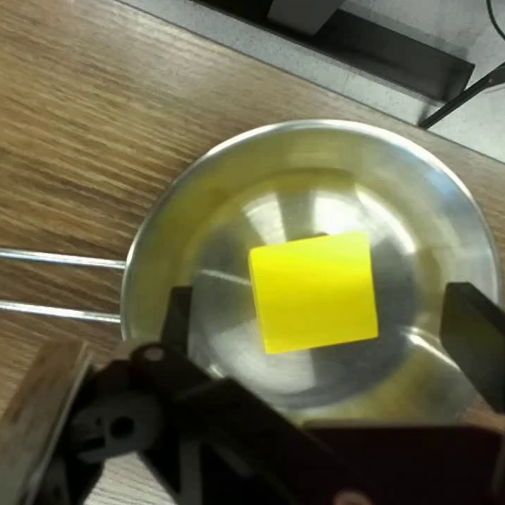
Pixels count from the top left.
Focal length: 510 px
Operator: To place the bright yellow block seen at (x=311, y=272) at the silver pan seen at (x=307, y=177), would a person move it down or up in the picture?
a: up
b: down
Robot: a
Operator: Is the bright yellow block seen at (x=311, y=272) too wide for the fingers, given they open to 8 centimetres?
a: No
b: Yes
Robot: a
